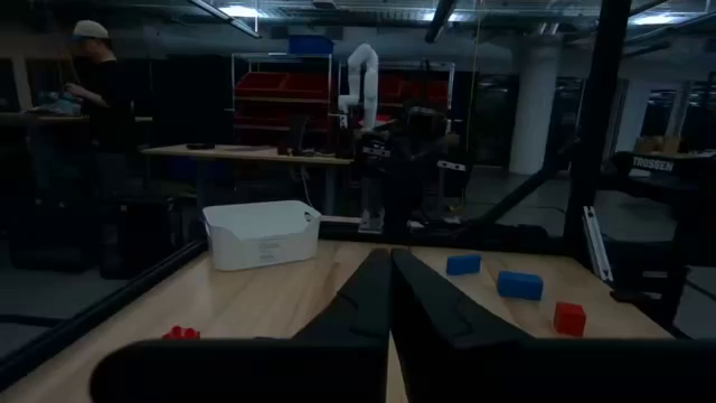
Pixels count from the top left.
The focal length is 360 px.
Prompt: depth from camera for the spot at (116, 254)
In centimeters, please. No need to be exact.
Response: 234 centimeters

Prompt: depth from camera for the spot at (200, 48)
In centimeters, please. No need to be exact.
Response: 446 centimeters

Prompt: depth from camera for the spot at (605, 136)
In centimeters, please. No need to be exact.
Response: 68 centimeters

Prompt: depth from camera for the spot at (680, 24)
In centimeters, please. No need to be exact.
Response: 427 centimeters

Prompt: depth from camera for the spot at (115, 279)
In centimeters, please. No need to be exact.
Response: 234 centimeters

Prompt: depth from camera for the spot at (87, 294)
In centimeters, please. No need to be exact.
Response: 212 centimeters

